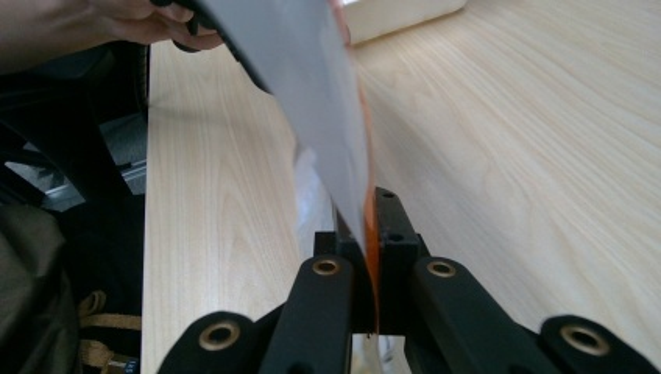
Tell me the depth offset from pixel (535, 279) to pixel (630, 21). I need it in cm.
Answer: 12.4 cm
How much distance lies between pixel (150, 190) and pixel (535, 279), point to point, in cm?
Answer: 28.8 cm
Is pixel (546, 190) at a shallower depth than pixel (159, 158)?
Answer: yes
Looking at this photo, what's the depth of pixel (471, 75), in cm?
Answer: 30.3 cm
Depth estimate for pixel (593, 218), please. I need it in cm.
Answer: 20.0 cm
